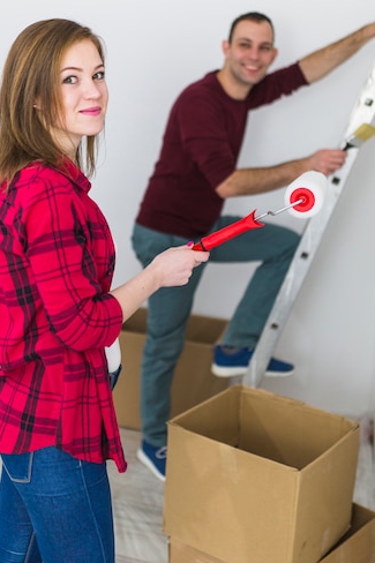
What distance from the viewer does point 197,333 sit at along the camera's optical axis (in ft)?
9.61

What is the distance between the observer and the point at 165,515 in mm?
1907

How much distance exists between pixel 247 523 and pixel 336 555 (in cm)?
24

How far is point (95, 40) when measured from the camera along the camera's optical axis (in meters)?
1.29

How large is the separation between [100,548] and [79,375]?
291 mm

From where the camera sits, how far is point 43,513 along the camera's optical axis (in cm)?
131

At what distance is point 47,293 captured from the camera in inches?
47.4

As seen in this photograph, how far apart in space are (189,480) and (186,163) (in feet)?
3.14

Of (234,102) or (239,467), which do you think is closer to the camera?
(239,467)

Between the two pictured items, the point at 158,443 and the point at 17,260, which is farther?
the point at 158,443

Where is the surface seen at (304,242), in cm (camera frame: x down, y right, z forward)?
(-10, 30, 213)

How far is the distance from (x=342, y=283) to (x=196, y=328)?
1.76 feet

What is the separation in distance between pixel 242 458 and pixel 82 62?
2.94ft

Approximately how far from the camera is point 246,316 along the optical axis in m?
2.48

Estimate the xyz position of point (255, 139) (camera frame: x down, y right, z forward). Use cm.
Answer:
(-47, 23, 272)

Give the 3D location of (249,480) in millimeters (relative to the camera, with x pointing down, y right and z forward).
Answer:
(417, 130, 1734)

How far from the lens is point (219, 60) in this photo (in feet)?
8.76

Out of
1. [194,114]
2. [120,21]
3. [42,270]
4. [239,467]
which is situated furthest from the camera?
[120,21]

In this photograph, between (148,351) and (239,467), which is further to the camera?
(148,351)

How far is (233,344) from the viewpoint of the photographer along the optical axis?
2.48 metres

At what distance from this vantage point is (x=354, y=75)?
8.39ft

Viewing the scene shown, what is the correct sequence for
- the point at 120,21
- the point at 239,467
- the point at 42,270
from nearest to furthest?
1. the point at 42,270
2. the point at 239,467
3. the point at 120,21

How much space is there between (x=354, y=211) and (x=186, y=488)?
1.21 meters
